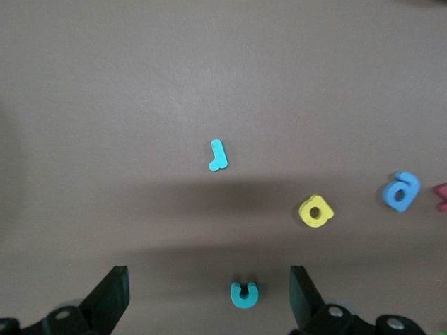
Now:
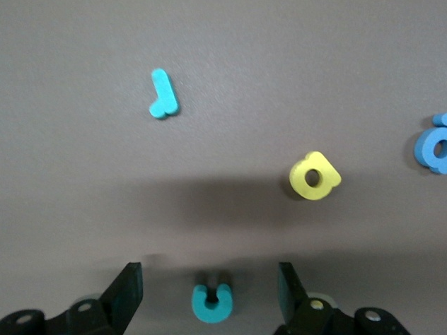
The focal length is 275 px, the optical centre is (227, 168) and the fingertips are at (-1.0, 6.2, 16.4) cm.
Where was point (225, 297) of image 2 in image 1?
[253, 290]
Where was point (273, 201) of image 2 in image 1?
[287, 227]
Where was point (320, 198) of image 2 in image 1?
[319, 226]
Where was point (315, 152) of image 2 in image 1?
[317, 196]
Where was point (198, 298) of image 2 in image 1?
[234, 291]
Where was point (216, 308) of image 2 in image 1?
[247, 298]
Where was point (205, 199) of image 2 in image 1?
[242, 224]
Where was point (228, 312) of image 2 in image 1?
[254, 301]
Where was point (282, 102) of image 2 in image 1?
[296, 161]
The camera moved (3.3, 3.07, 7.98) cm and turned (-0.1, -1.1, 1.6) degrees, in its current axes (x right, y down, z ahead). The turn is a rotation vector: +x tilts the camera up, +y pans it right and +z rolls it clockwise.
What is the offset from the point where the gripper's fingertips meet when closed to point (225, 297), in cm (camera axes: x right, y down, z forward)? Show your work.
Same point in image 1: (253, 290)
Lens distortion: small
With the camera's turn undone = (253, 290) rotated by (0.1, 1.1, -1.6) degrees = (262, 289)
Parallax in x = 262 − 225 = 37 px
Pixels from centre = 262 − 227 = 35 px
Depth = (focal length × move right − pixels from centre × move ahead) ÷ parallax = (275 × 3.3 − 35 × 7.98) ÷ 37 = (907.5 − 279.3) ÷ 37 = 628.2 ÷ 37 = 17.0 cm
Right of the camera = (x − centre x) × depth ÷ focal length = (225 − 227) × 17.0 ÷ 275 = -0.1 cm
Down from the camera = (y − centre y) × depth ÷ focal length = (297 − 168) × 17.0 ÷ 275 = 8.0 cm
From the fingertips = (right, down, depth) − fingertips = (-0.1, 8.0, 17.0) − (-1.0, 6.2, 16.4) = (0.9, 1.8, 0.6) cm
Between the fingers? no
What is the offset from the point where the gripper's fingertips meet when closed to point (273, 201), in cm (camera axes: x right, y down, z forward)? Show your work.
Same point in image 1: (287, 227)
Lens distortion: small
With the camera's turn undone = (287, 227) rotated by (0.1, 1.1, -1.6) degrees = (294, 225)
Parallax in y = 225 − 201 = 24 px
Pixels from centre = 225 − 168 = 57 px
Depth = (focal length × move down − pixels from centre × move ahead) ÷ parallax = (275 × 3.07 − 57 × 7.98) ÷ 24 = (844.25 − 454.86) ÷ 24 = 389.39 ÷ 24 = 16.2 cm
Right of the camera = (x − centre x) × depth ÷ focal length = (273 − 227) × 16.2 ÷ 275 = 2.7 cm
Down from the camera = (y − centre y) × depth ÷ focal length = (201 − 168) × 16.2 ÷ 275 = 1.9 cm
From the fingertips = (right, down, depth) − fingertips = (2.7, 1.9, 16.2) − (-1.0, 6.2, 16.4) = (3.7, -4.3, -0.2) cm
Between the fingers? no
